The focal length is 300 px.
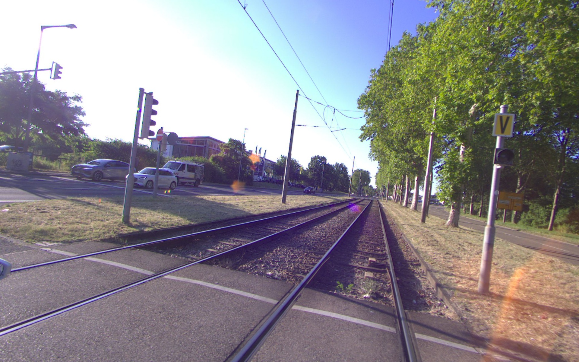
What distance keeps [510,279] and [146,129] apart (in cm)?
947

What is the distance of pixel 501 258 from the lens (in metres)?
9.65

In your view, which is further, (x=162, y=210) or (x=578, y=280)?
(x=162, y=210)

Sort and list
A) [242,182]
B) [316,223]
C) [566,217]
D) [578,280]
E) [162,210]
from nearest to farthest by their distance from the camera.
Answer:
[578,280], [162,210], [316,223], [566,217], [242,182]

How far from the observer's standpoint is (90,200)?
11268 mm

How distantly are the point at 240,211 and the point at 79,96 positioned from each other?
2069 cm

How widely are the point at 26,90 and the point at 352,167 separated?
61.5 m

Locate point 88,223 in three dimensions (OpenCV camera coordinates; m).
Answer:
(-4.80, 0.80, 7.08)

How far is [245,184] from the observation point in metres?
58.6

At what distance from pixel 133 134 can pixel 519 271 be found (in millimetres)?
10504

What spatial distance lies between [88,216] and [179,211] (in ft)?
11.4

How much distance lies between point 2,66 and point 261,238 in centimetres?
2775

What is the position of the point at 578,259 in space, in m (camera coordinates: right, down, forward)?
(13.51, 3.18, 13.96)

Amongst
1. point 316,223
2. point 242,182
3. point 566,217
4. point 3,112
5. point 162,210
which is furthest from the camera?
point 242,182

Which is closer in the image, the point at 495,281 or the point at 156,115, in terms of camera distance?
the point at 495,281

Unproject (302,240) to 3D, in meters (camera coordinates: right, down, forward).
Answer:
(0.35, 1.56, 9.34)

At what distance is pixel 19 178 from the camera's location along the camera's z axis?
58.5ft

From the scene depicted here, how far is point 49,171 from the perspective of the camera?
24.9 metres

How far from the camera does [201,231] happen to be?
8922 millimetres

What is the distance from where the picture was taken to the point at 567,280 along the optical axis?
754 centimetres

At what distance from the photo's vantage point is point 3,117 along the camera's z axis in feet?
66.2

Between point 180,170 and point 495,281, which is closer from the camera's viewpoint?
point 495,281

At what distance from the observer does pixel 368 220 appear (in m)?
20.2
